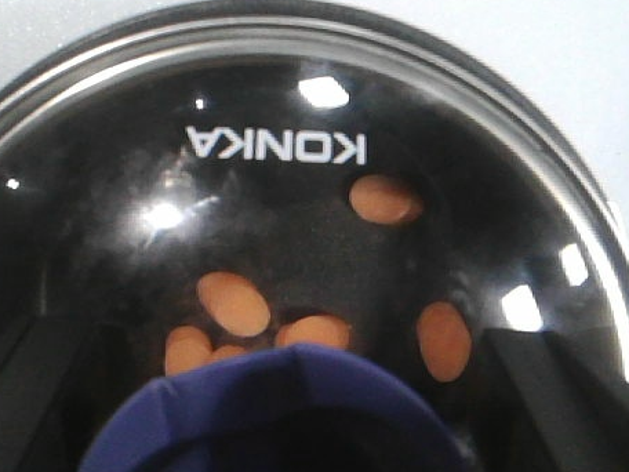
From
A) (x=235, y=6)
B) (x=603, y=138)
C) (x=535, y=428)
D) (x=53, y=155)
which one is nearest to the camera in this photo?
(x=535, y=428)

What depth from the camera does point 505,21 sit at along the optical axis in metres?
0.224

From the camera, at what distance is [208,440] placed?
0.095 metres

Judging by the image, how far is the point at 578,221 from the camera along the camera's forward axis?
143mm

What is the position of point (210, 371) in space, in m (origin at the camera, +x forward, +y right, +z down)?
(0.097, -0.015, 0.019)

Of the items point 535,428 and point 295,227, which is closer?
point 535,428

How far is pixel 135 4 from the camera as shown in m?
0.211

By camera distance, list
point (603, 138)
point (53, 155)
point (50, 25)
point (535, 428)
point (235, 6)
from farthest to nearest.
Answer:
point (603, 138), point (50, 25), point (53, 155), point (235, 6), point (535, 428)

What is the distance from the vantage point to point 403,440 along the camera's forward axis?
0.310 ft

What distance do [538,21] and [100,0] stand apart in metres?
0.141

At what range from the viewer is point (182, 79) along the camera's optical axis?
0.453 ft

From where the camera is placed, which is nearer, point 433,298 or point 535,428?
point 535,428

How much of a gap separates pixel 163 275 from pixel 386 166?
0.259 feet

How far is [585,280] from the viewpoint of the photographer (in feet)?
0.492

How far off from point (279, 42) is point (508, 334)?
7.1cm

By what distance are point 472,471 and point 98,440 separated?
5.1cm

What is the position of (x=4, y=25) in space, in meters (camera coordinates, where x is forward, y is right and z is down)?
(0.209, -0.097, -0.066)

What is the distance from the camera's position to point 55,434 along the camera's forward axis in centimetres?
8.7

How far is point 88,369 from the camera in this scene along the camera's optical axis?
10.0 centimetres

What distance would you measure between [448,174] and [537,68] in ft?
0.189

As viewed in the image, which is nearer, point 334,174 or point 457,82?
point 457,82

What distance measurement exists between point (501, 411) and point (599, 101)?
0.166 meters

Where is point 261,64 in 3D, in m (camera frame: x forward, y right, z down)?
(0.138, -0.011, -0.035)
